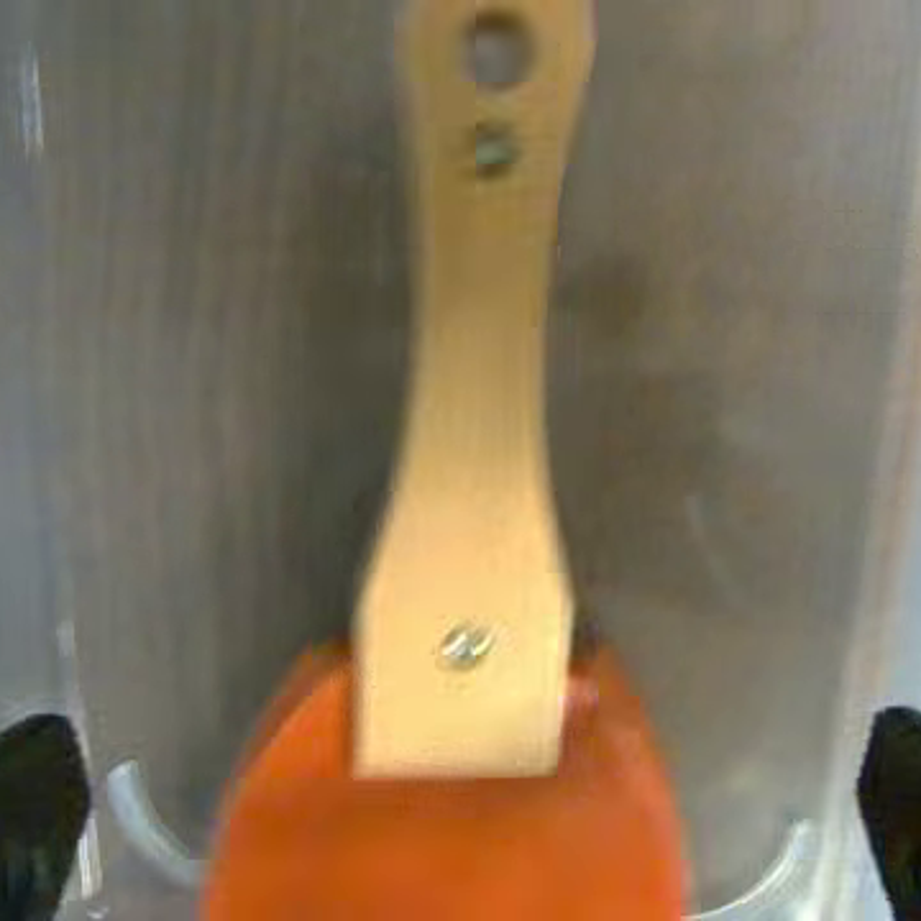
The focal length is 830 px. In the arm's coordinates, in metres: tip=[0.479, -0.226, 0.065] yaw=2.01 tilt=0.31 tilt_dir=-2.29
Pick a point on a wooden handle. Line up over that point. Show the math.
Wooden handle: at (466, 589)
Spot straight below the gripper: (511, 605)
Gap right in the image ≈ -0.008 m
Gap up in the image ≈ 0.002 m
Image right, in the arm's axes = (cos(yaw), sin(yaw)) = (cos(2.01), sin(2.01)) = (-0.425, 0.905)
Image up, in the arm's axes = (-sin(yaw), cos(yaw)) = (-0.905, -0.425)
Move = gap right × image right + gap up × image up = -0.008 × (-0.425, 0.905) + 0.002 × (-0.905, -0.425) = (0.002, -0.008) m
Goal = tip + move = (0.479, -0.226) + (0.002, -0.008) = (0.481, -0.234) m
Distance to move = √(0.002² + (-0.008)²) = 0.008 m
Lined up already (within 0.02 m)? 0.008 < 0.02, so yes
